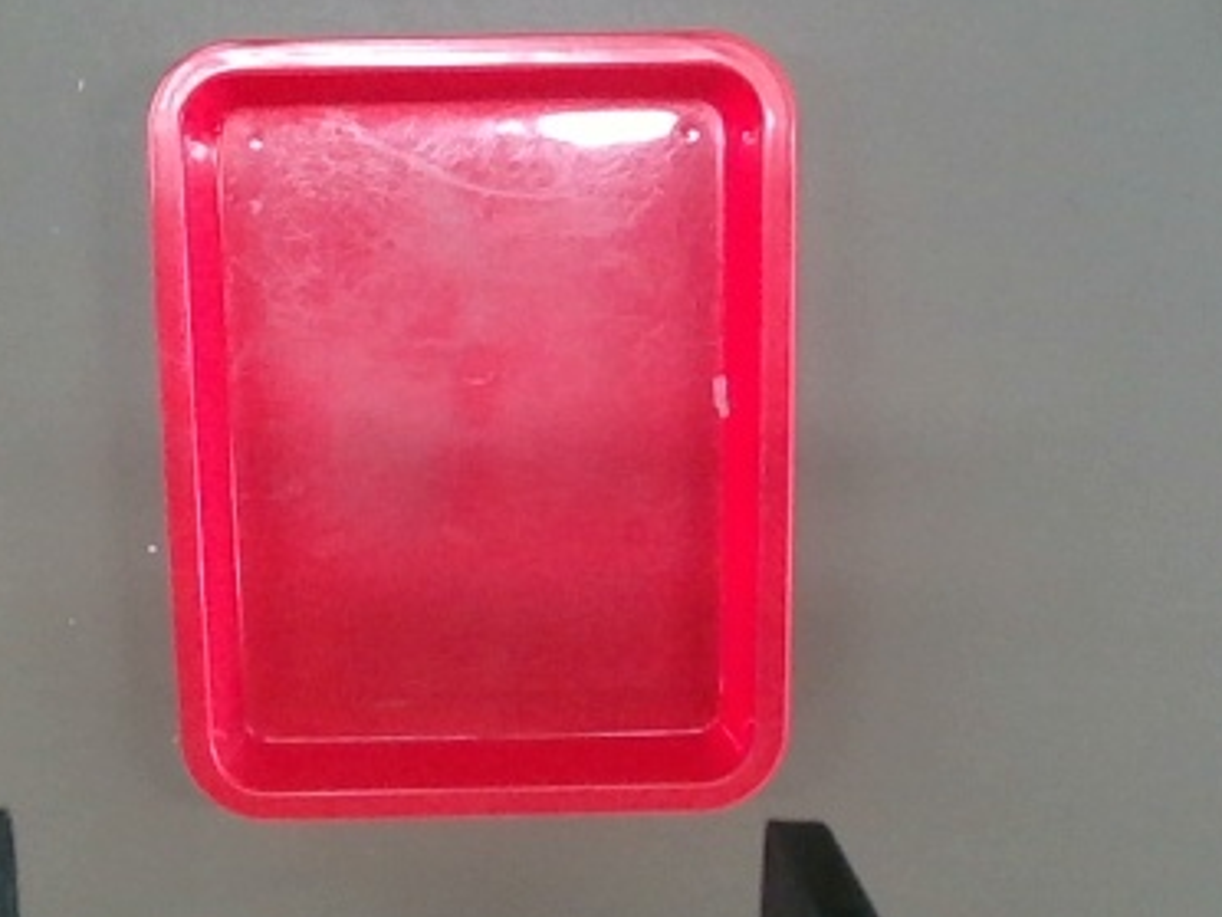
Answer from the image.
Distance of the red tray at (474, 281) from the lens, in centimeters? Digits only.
56
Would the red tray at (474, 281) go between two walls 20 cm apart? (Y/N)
N
